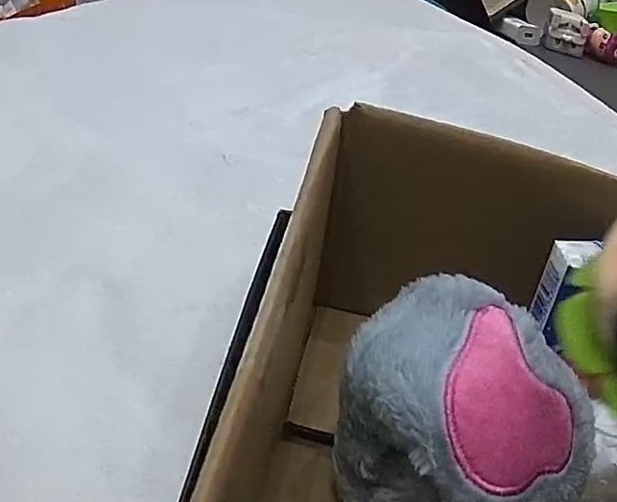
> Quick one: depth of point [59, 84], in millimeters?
486 millimeters
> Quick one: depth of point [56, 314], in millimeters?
303 millimeters
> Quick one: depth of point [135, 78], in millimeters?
500 millimeters
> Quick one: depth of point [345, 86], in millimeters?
510 millimeters
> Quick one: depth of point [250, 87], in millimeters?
496 millimeters
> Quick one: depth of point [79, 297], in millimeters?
314 millimeters
